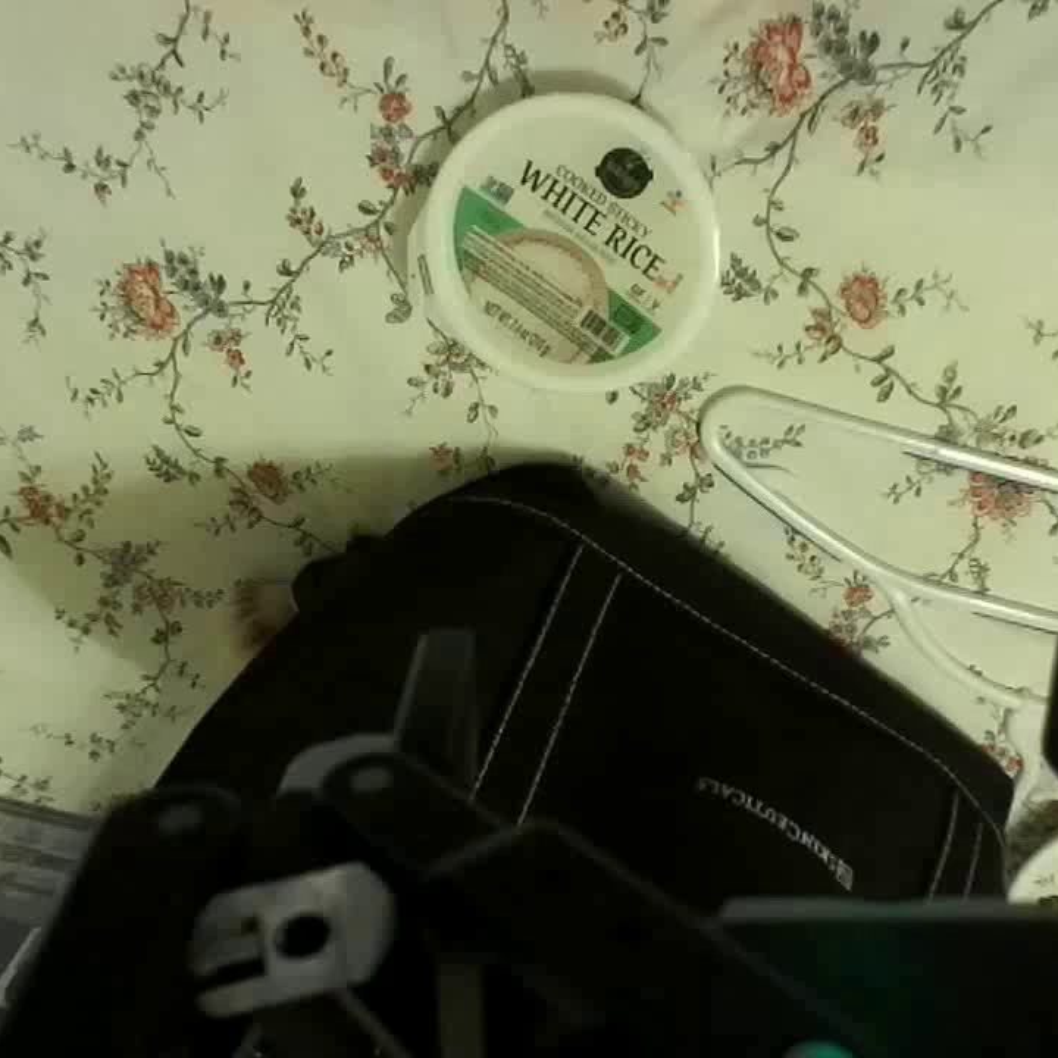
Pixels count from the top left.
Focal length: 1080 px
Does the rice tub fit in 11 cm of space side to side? no
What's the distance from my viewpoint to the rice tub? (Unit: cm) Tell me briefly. It's roughly 49.6 cm from the lens.
